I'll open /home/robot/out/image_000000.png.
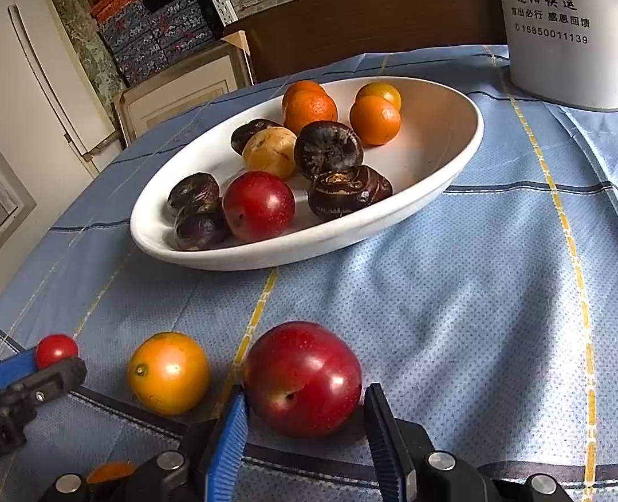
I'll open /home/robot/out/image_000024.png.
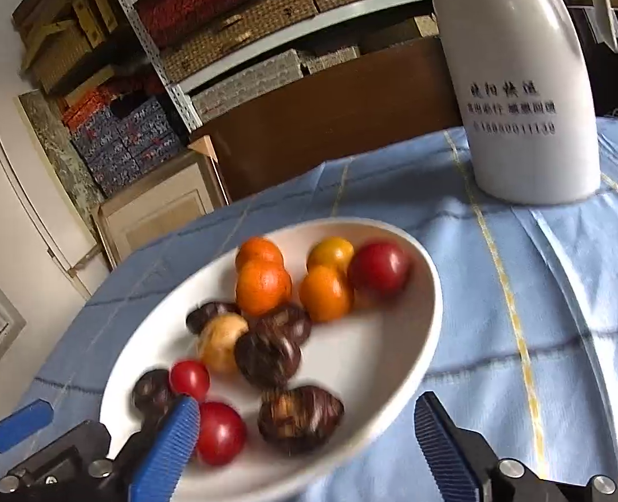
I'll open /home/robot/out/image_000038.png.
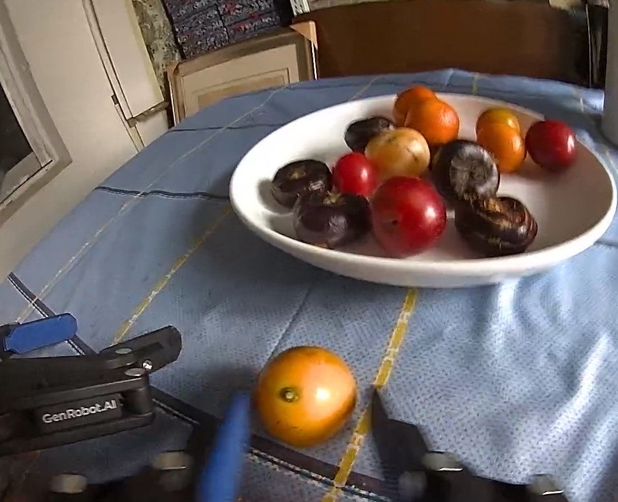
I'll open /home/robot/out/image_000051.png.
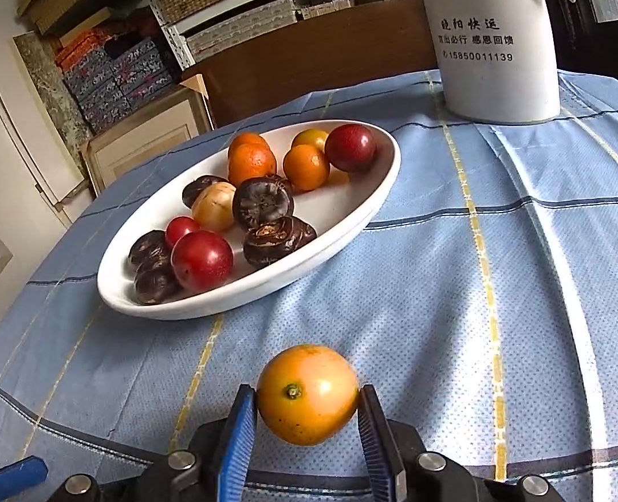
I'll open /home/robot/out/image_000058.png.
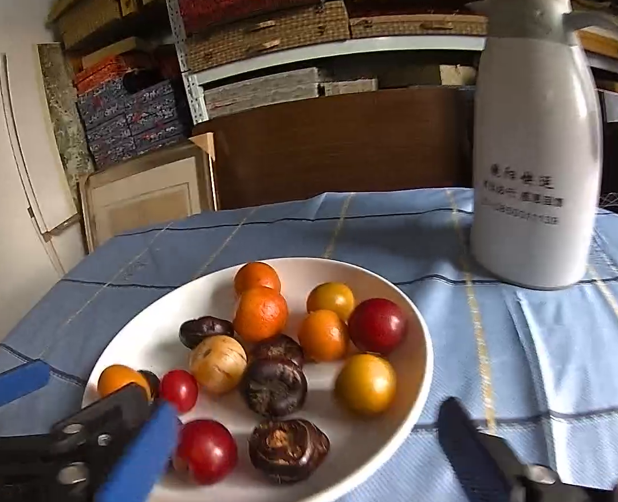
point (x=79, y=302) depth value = 16.6 inches
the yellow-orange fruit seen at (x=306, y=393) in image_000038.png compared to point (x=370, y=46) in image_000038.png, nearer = The yellow-orange fruit seen at (x=306, y=393) in image_000038.png
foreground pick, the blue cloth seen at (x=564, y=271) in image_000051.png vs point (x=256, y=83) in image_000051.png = The blue cloth seen at (x=564, y=271) in image_000051.png
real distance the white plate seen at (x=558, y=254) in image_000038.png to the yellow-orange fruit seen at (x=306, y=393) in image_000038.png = 4.4 inches
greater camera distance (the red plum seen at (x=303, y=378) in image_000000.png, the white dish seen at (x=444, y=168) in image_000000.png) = The white dish
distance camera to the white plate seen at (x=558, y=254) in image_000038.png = 4.6 inches
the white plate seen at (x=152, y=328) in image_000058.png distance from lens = 11.8 inches
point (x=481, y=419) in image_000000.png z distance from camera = 4.0 inches
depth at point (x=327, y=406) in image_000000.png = 4.0 inches
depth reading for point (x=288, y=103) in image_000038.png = 19.7 inches
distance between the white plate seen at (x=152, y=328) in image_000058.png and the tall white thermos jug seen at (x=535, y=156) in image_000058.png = 14.8 inches
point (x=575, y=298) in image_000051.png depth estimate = 5.5 inches
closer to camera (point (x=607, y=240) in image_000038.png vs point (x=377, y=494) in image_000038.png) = Point (x=377, y=494) in image_000038.png
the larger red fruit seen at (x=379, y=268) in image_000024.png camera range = 8.3 inches
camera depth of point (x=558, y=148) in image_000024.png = 9.2 inches
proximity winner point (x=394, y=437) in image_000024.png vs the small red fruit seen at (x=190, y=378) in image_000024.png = Point (x=394, y=437) in image_000024.png
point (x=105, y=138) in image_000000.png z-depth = 51.4 inches
